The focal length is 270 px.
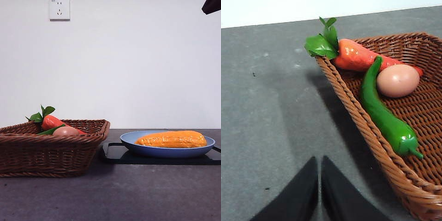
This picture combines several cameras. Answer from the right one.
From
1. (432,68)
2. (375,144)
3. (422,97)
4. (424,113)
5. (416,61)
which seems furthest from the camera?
(416,61)

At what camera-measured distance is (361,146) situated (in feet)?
1.053

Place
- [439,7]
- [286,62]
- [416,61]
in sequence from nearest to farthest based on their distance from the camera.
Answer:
1. [416,61]
2. [286,62]
3. [439,7]

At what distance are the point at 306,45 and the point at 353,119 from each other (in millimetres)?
167

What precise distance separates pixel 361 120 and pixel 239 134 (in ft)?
0.552

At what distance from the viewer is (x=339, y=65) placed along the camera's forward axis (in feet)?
1.270

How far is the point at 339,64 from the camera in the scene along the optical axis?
385 millimetres

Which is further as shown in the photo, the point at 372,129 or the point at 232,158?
the point at 232,158

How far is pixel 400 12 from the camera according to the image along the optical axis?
0.773 meters

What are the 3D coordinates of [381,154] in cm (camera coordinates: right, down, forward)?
(3.9, 3.4, 21.7)

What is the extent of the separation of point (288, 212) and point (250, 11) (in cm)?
69.4

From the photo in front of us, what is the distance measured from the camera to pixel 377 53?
0.407 metres

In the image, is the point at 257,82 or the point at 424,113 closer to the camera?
the point at 424,113

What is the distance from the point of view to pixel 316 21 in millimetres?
723

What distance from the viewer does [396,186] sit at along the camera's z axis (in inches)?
7.83

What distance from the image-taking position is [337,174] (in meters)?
0.102

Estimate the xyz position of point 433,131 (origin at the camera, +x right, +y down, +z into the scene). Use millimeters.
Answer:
(119, 24, 324)

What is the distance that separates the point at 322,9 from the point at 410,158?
562 mm

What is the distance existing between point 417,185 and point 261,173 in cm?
16.5

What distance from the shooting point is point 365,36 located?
62.4cm

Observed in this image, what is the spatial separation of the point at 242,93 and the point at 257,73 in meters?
0.069

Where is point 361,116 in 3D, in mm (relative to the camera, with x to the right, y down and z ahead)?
(28, 6, 257)

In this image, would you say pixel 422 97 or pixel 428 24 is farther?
pixel 428 24
